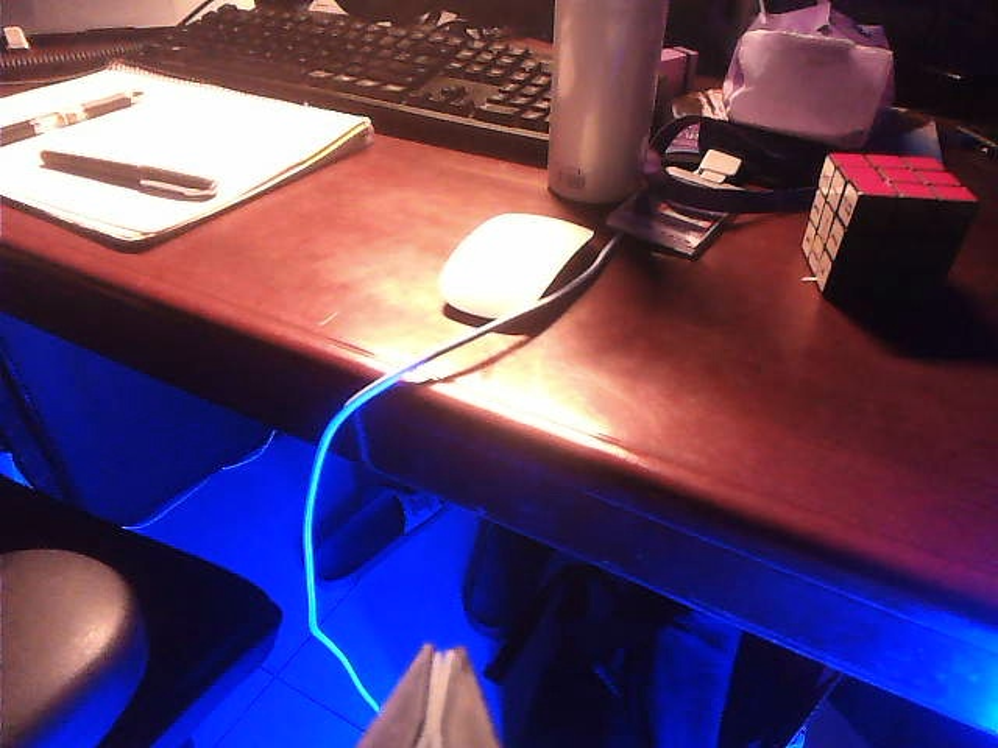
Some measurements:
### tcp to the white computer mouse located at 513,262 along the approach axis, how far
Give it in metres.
0.287 metres.

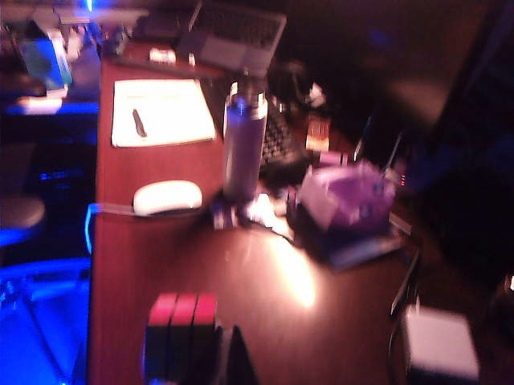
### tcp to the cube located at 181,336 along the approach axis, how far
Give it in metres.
0.136 metres.

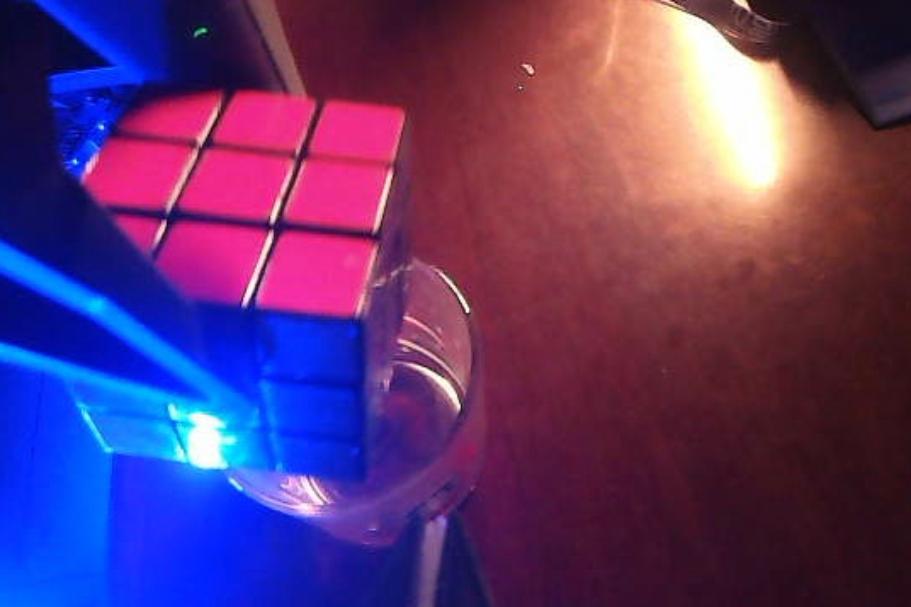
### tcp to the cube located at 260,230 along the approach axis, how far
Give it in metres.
0.057 metres.

